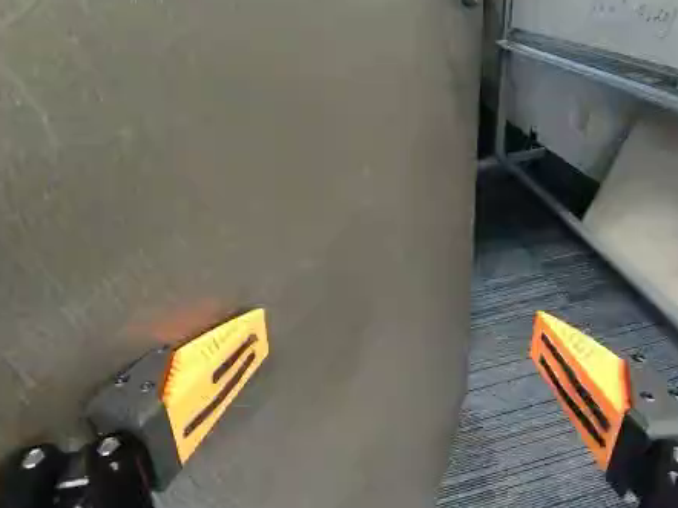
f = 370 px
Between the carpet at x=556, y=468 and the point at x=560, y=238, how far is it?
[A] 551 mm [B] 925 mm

B

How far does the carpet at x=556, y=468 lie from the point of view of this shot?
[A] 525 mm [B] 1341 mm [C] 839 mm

C

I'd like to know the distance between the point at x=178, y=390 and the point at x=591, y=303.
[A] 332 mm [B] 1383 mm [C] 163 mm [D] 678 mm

B

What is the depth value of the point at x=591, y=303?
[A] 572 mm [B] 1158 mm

B

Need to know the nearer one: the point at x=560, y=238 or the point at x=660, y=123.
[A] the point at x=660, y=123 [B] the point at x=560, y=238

A

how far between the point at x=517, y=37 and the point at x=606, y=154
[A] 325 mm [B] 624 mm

B

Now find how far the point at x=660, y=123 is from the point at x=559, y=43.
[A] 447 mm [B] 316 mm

A

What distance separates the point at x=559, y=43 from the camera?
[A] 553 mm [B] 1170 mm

B

